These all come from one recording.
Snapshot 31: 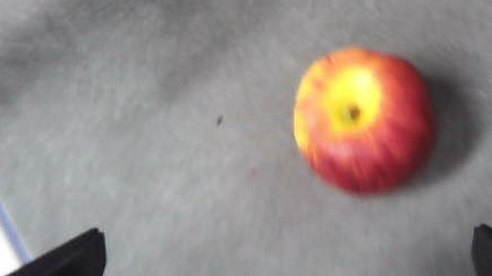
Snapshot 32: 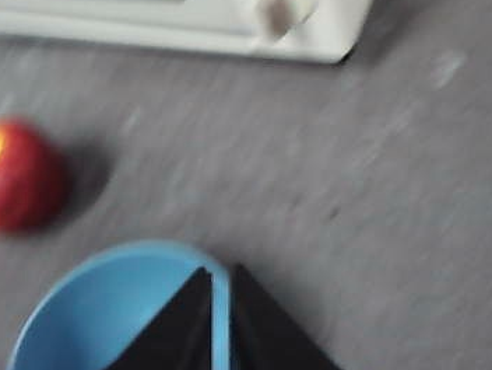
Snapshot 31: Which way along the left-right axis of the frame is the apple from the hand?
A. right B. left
A
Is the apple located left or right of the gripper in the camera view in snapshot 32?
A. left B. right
A
